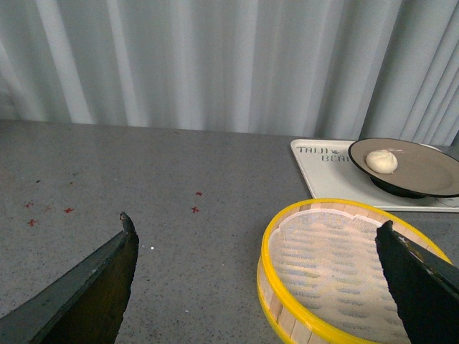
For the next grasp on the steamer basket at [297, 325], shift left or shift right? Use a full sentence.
To bring the tool in line with the steamer basket at [297, 325], nudge it right.
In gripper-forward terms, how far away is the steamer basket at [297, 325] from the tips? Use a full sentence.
Along the gripper's pointing direction, the steamer basket at [297, 325] lies ahead of the fingertips by 86 mm.
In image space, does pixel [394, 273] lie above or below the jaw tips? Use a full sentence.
In the image, pixel [394, 273] is below the jaw tips.
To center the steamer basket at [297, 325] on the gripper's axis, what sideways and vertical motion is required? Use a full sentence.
To line the gripper up with the steamer basket at [297, 325] in its own frame, it should move 56 mm to the right and 190 mm down.
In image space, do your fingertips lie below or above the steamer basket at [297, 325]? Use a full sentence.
The fingertips appear above the steamer basket at [297, 325] in the picture.
